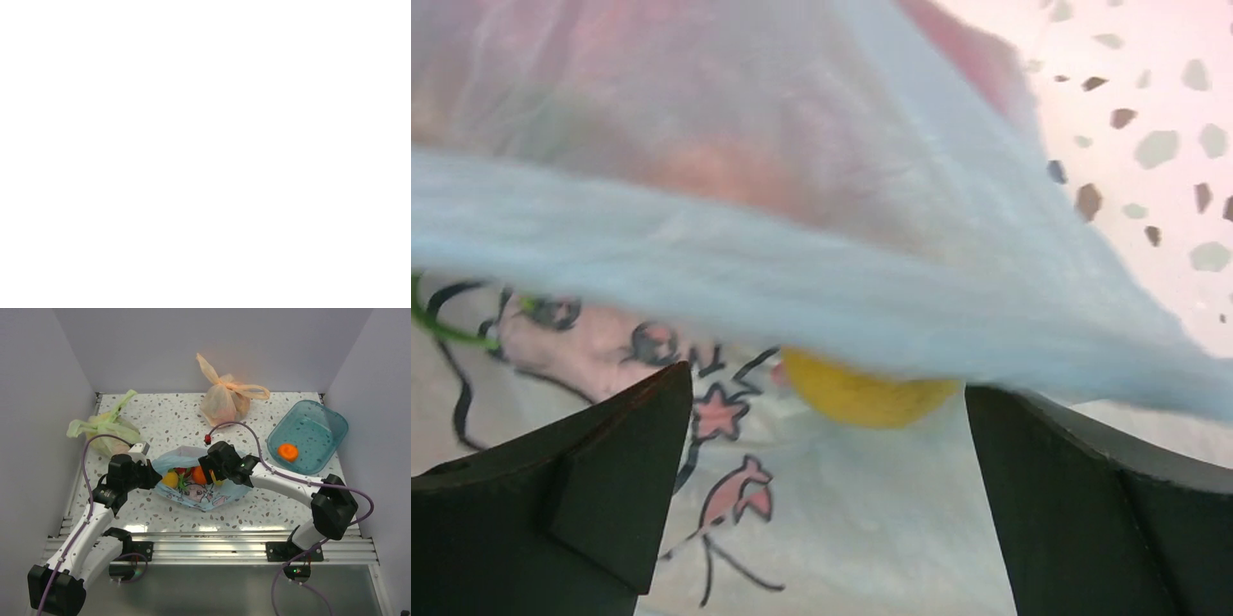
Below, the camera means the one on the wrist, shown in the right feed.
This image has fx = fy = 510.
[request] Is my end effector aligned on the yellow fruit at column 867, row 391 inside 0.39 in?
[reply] Nope.
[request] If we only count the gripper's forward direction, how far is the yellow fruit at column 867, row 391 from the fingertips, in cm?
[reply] 0.6 cm.
